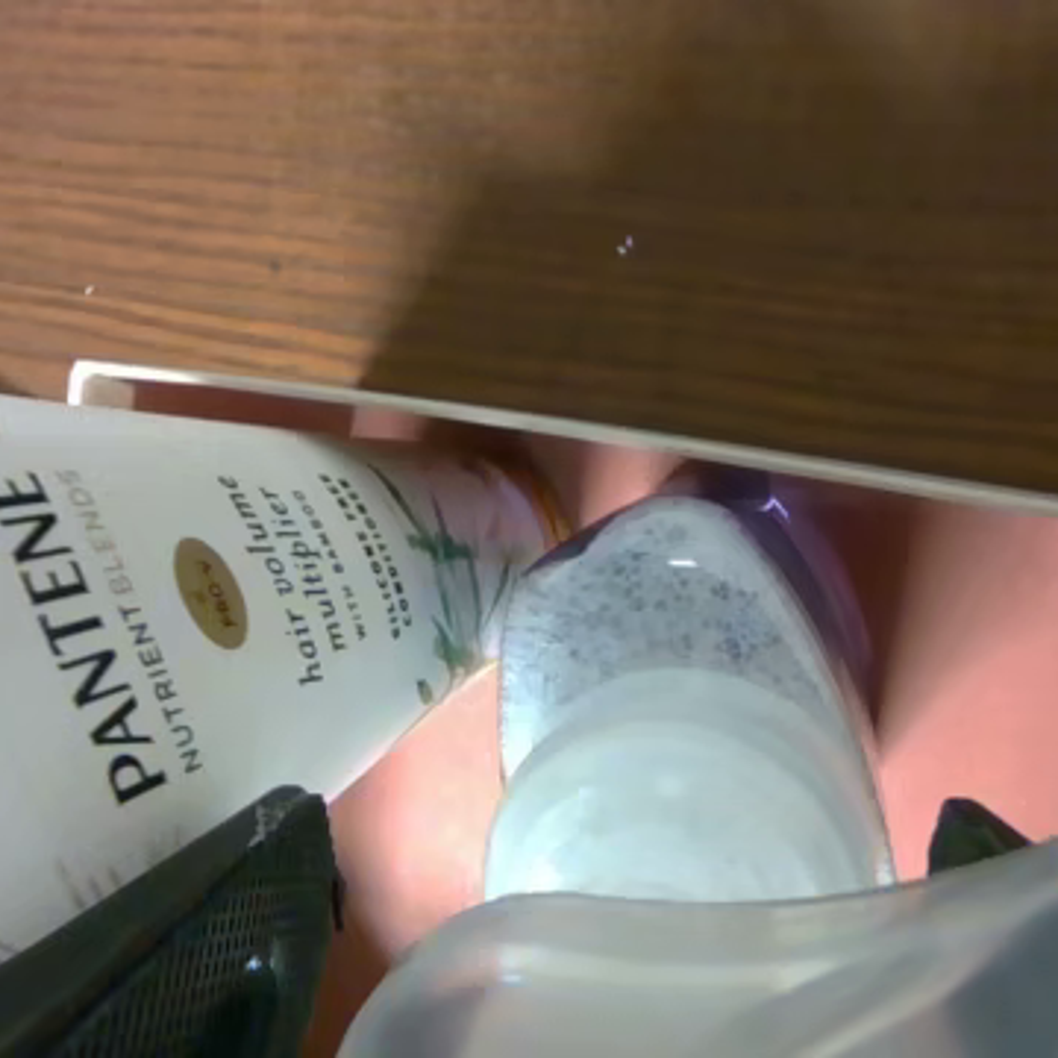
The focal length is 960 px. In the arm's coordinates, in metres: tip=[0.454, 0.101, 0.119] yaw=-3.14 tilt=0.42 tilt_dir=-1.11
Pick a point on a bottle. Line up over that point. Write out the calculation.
Bottle: pixel (69, 621)
Spot straight below the gripper: (726, 649)
Gap right in the picture ≈ -0.047 m
Gap up in the picture ≈ 0.026 m
Picture right, in the arm's axes = (cos(yaw), sin(yaw)) = (cos(-3.14), sin(-3.14)) = (-1.000, -0.002)
Picture up, in the arm's axes = (-sin(yaw), cos(yaw)) = (0.002, -1.000)
Move = gap right × picture right + gap up × picture up = -0.047 × (-1.000, -0.002) + 0.026 × (0.002, -1.000) = (0.047, -0.026) m
Target = tip + move = (0.454, 0.101) + (0.047, -0.026) = (0.501, 0.075) m
Length of the move = √(0.047² + (-0.026)²) = 0.054 m
Lined up to begin with (within 0.02 m)? 0.054 ≥ 0.02, so no
